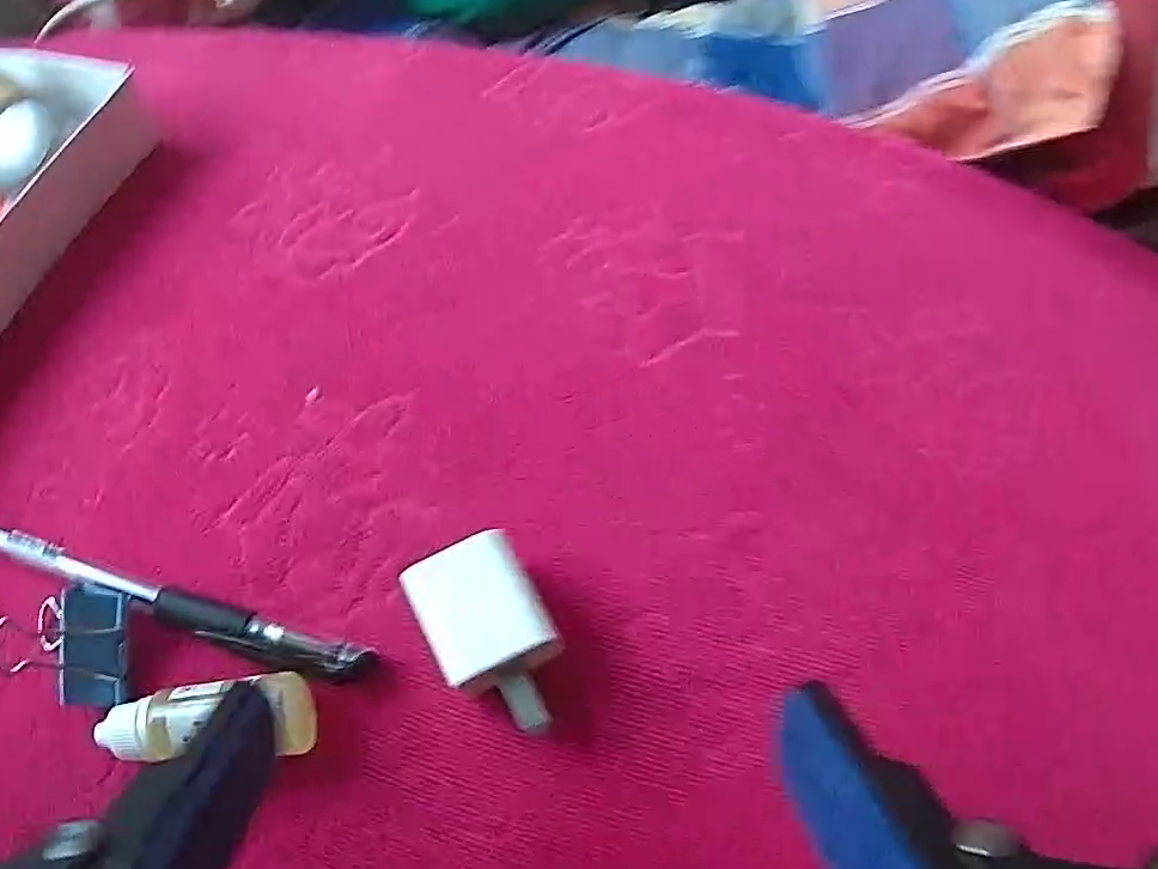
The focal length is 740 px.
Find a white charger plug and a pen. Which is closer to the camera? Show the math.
White charger plug: pixel (485, 624), depth: about 15.4 cm
Pen: pixel (219, 624), depth: about 17.5 cm
Depths: 15.4 < 17.5
Closer to the camera: white charger plug
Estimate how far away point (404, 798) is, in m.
0.164
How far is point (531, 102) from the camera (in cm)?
25.4
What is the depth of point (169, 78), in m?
0.285
